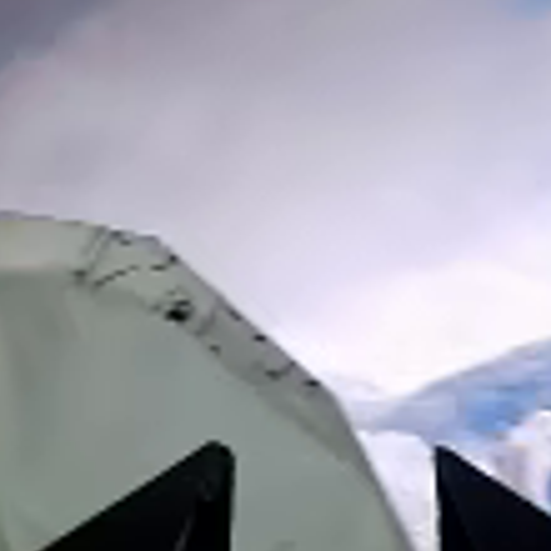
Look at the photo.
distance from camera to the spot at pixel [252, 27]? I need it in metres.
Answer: 0.58 m
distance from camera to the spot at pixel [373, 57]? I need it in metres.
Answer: 0.56 m
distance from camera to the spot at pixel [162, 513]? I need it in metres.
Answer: 0.17 m
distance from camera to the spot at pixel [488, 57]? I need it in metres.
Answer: 0.54 m
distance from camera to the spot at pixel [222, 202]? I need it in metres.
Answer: 0.54 m
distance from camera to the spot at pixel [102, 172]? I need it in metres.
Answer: 0.56 m
